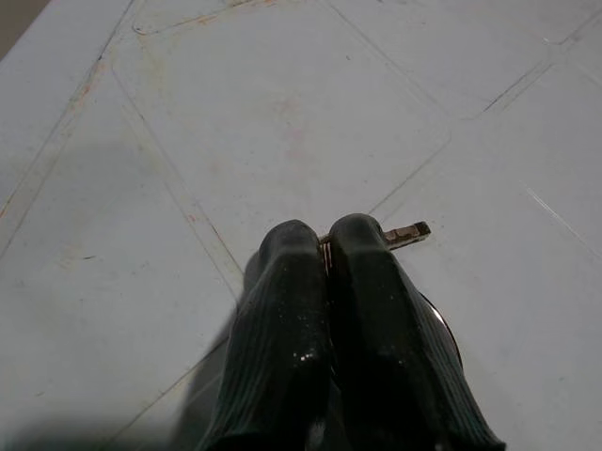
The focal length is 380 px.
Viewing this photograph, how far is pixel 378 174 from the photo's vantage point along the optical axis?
0.424 feet

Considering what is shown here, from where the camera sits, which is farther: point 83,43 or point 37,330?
point 83,43

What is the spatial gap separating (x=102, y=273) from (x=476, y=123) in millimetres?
142

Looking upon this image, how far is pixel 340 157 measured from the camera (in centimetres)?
12.9

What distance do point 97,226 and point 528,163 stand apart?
15.0 centimetres

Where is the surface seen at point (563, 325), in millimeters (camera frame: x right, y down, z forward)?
(77, 31, 112)

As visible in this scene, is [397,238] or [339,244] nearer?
[339,244]

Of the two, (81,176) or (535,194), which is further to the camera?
(535,194)

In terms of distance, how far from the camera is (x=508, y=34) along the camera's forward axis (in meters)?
0.197

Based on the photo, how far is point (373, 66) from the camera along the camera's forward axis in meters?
0.157

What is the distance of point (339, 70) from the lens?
151mm

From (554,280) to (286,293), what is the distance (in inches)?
3.91

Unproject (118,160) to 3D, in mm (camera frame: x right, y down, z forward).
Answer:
(-54, -17, 114)

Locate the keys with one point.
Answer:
[406, 233]

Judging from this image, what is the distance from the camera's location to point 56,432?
3.09 inches

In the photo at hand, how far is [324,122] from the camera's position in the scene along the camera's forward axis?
0.136m

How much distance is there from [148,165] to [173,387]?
0.063m

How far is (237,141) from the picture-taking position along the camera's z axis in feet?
0.409
